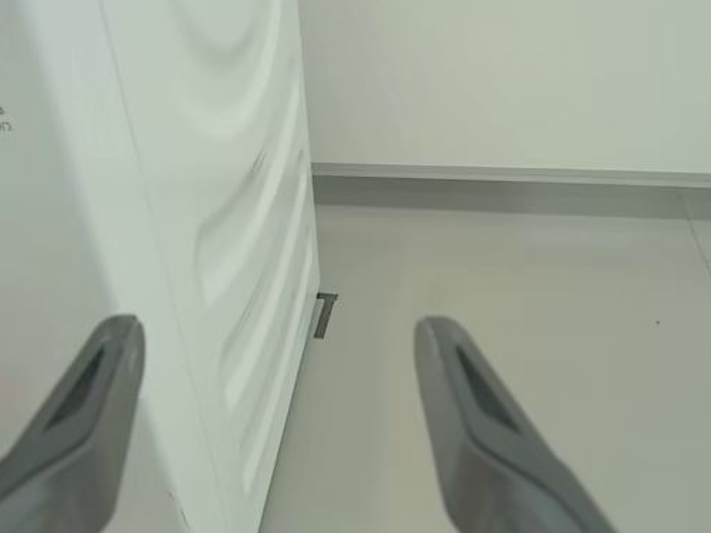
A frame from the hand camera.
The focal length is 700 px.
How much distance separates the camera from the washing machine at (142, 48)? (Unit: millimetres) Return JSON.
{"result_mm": 294}

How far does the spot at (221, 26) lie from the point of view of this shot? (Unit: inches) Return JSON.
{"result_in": 16.0}

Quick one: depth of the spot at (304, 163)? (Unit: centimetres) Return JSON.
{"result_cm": 70.8}

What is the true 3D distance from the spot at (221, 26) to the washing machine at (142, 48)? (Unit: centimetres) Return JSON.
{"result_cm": 12.1}

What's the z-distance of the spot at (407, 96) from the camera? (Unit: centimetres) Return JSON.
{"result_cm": 85.9}

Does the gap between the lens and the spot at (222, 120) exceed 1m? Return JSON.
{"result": false}

